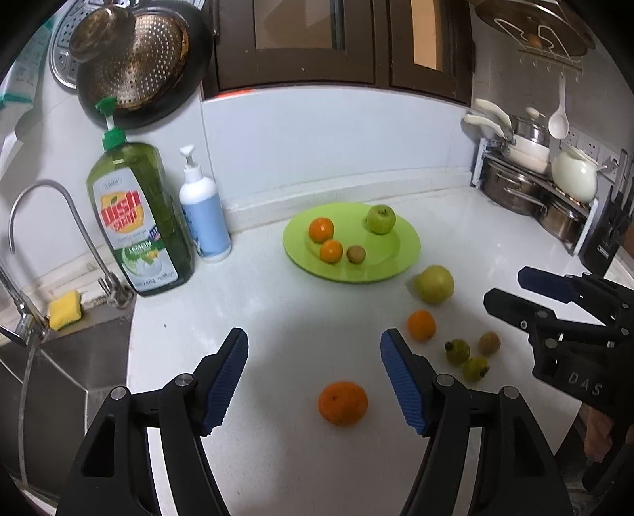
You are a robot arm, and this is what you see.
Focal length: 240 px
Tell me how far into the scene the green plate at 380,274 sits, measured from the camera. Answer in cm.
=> Around 31.7 cm
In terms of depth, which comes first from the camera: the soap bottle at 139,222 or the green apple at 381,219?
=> The soap bottle
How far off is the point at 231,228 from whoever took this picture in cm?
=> Around 43.2 cm
